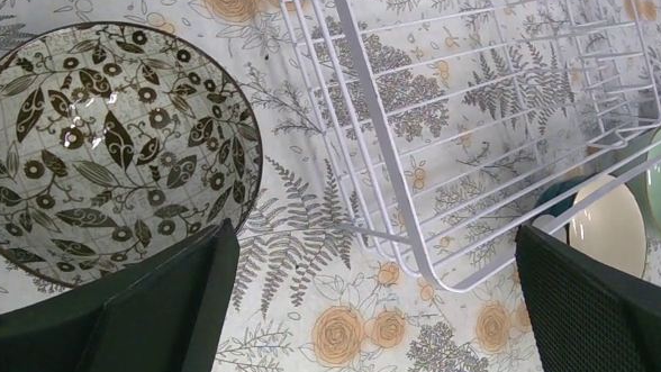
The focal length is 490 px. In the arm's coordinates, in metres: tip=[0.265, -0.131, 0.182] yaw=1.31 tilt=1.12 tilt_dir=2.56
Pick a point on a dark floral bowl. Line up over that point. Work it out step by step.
Dark floral bowl: at (108, 142)
Going straight down, the gripper lands at: (219, 236)
Gap right in the image ≈ -0.065 m
Gap up in the image ≈ 0.046 m
Image right, in the arm's axes = (cos(yaw), sin(yaw)) = (cos(1.31), sin(1.31)) = (0.258, 0.966)
Image up, in the arm's axes = (-sin(yaw), cos(yaw)) = (-0.966, 0.258)
Move = gap right × image right + gap up × image up = -0.065 × (0.258, 0.966) + 0.046 × (-0.966, 0.258) = (-0.061, -0.051) m
Target = tip + move = (0.265, -0.131) + (-0.061, -0.051) = (0.204, -0.182) m
Length of the move = √((-0.061)² + (-0.051)²) = 0.080 m
Lined up before moving (within 0.02 m)? 0.080 ≥ 0.02, so no
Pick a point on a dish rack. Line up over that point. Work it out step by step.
Dish rack: at (438, 220)
Going straight down, the gripper lands at: (219, 236)
Gap right in the image ≈ 0.172 m
Gap up in the image ≈ 0.015 m
Image right, in the arm's axes = (cos(yaw), sin(yaw)) = (cos(1.31), sin(1.31)) = (0.258, 0.966)
Image up, in the arm's axes = (-sin(yaw), cos(yaw)) = (-0.966, 0.258)
Move = gap right × image right + gap up × image up = 0.172 × (0.258, 0.966) + 0.015 × (-0.966, 0.258) = (0.030, 0.170) m
Target = tip + move = (0.265, -0.131) + (0.030, 0.170) = (0.295, 0.039) m
Length of the move = √(0.030² + 0.170²) = 0.173 m
Lined up before moving (within 0.02 m)? 0.173 ≥ 0.02, so no
